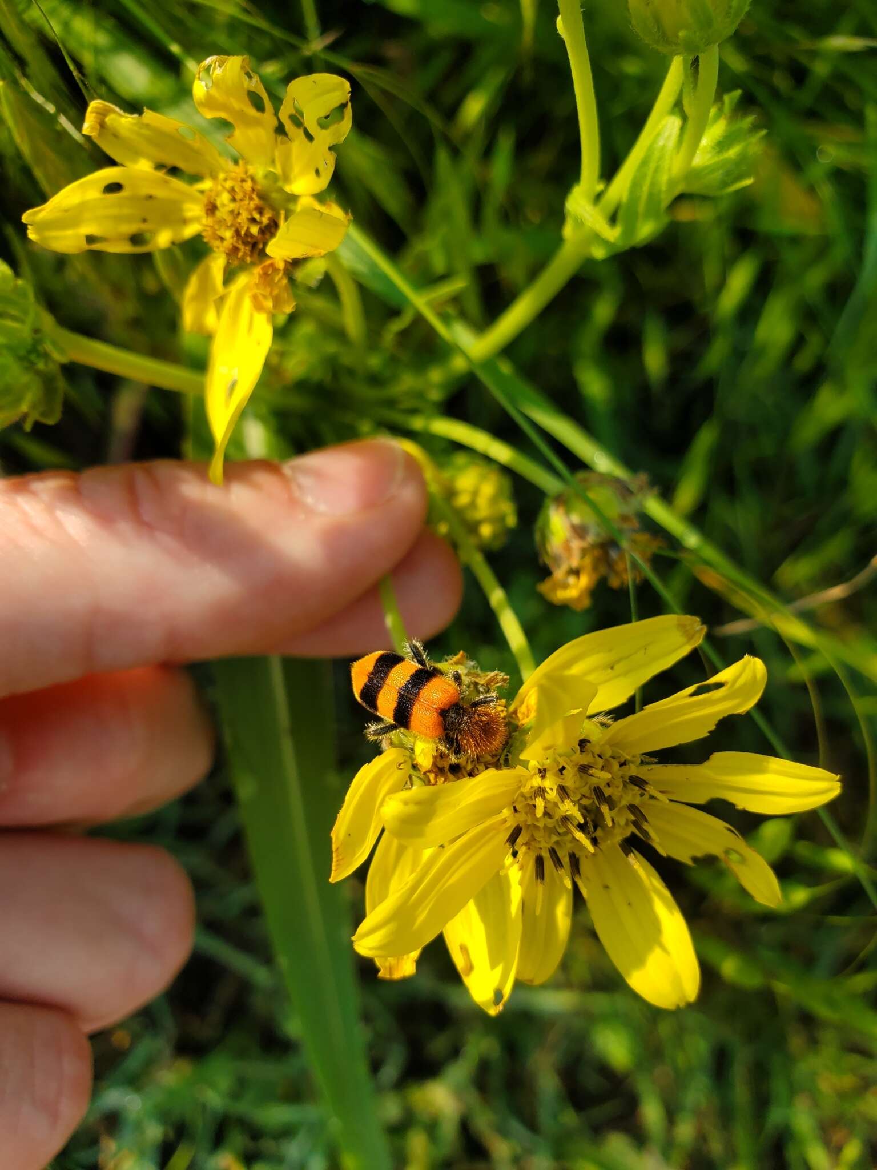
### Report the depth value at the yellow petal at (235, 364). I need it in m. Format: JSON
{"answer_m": 0.126}

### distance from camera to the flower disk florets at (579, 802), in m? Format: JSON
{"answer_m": 0.123}

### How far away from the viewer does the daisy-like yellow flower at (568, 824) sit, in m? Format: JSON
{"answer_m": 0.123}

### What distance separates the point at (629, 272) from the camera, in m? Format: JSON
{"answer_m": 0.183}

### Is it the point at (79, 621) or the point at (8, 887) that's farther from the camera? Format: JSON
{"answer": "point at (8, 887)"}

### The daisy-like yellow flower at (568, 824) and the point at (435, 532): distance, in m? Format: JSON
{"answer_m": 0.039}

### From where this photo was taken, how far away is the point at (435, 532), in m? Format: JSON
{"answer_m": 0.148}

